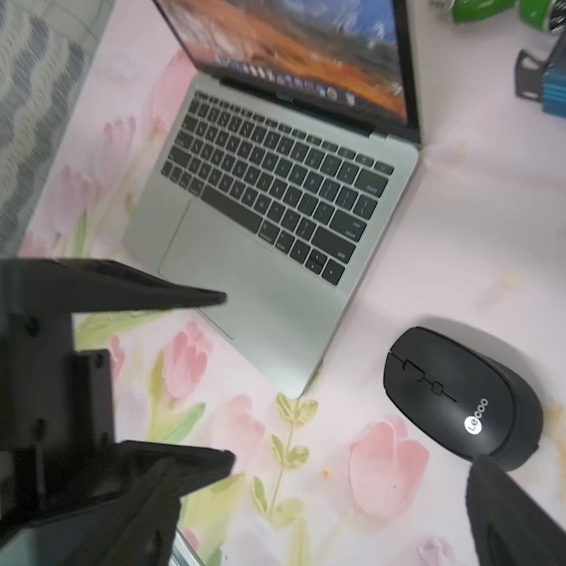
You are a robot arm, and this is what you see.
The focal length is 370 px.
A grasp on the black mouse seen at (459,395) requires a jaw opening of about 58 millimeters.
